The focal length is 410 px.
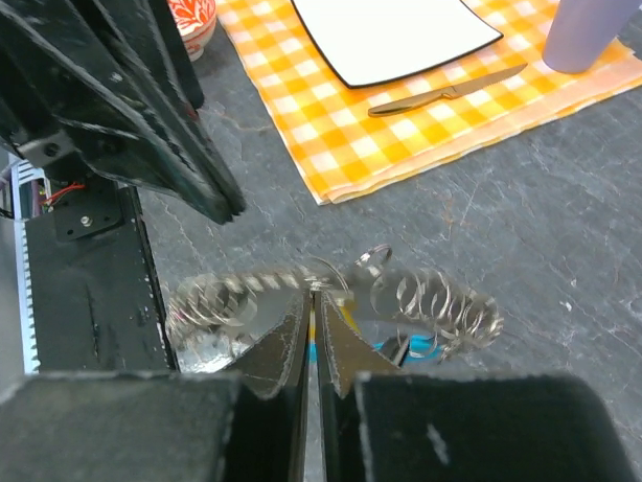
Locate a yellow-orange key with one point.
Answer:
(343, 303)

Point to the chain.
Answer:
(435, 301)

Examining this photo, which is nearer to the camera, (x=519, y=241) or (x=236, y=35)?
(x=519, y=241)

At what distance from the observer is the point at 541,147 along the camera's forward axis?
17.99 inches

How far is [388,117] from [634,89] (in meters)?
0.298

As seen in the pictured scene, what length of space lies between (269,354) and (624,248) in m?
0.434

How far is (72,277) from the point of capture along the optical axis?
0.411m

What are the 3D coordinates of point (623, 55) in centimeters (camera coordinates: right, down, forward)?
(37.7, -23.0, 50.9)

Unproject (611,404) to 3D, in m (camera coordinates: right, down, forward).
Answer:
(0.239, 0.135, 0.334)

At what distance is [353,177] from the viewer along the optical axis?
444mm

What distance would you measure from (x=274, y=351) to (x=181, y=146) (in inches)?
2.92

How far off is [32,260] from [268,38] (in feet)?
1.320

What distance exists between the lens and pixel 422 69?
1.643 feet

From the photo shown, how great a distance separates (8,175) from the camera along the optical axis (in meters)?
0.482

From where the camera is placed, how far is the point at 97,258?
0.420 metres

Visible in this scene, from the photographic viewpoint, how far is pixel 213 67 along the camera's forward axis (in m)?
0.547

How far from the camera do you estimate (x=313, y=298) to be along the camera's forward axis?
5.47 inches

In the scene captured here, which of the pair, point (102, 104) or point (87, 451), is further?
point (102, 104)

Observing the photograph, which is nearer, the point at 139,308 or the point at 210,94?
the point at 139,308
